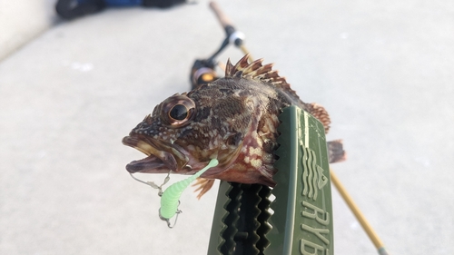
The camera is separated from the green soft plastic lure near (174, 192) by 23.2 centimetres.
